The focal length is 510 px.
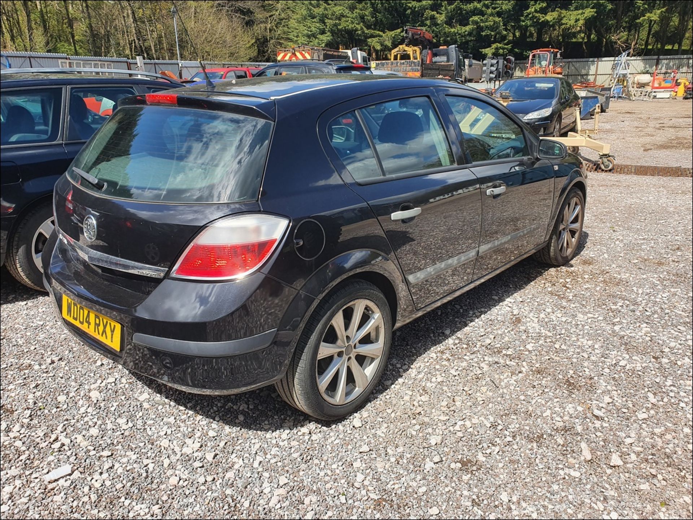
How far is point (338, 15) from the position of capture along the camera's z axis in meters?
44.6

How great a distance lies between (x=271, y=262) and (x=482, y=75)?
3257cm

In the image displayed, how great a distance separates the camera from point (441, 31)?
144ft

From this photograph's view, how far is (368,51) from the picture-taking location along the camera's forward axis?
46.2 meters

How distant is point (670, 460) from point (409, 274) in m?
1.61

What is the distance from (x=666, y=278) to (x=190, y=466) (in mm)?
4429

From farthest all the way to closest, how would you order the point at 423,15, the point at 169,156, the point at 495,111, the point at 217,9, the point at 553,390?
the point at 423,15, the point at 217,9, the point at 495,111, the point at 553,390, the point at 169,156

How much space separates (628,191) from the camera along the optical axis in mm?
8125

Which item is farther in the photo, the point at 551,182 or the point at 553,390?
the point at 551,182

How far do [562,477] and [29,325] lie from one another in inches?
145

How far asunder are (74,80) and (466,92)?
11.0ft

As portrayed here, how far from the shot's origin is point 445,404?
2914mm

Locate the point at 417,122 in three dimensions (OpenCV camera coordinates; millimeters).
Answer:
(441, -855, 3154)

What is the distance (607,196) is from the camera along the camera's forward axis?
7805 millimetres

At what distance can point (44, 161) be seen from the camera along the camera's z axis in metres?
4.01

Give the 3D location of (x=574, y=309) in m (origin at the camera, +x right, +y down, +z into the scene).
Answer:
(1.83, 0.39, 4.07)

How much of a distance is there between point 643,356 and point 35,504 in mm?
3608

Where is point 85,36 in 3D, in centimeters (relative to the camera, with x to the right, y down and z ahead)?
(-1391, -1188, 2697)

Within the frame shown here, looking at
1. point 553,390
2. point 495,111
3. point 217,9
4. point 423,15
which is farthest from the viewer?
point 423,15

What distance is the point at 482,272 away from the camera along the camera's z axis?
3711 millimetres

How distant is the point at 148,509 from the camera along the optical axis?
222 cm

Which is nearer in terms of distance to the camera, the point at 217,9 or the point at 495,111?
the point at 495,111

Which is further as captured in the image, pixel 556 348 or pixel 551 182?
pixel 551 182
